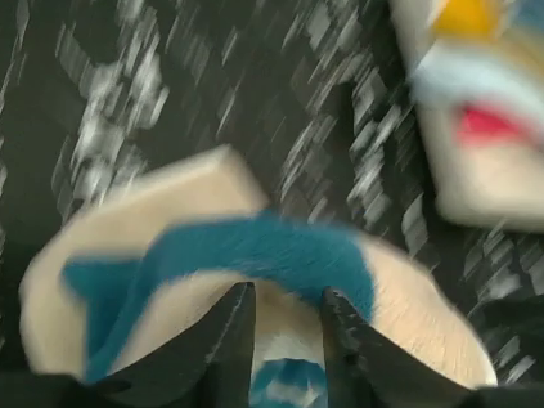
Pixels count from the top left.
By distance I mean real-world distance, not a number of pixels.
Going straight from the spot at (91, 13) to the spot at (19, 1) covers 5.2 cm.
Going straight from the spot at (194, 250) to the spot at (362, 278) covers 5.6 cm.
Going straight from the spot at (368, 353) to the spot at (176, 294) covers 7.9 cm.
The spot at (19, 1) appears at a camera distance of 40.6 cm.
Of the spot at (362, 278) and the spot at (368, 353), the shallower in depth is the spot at (368, 353).
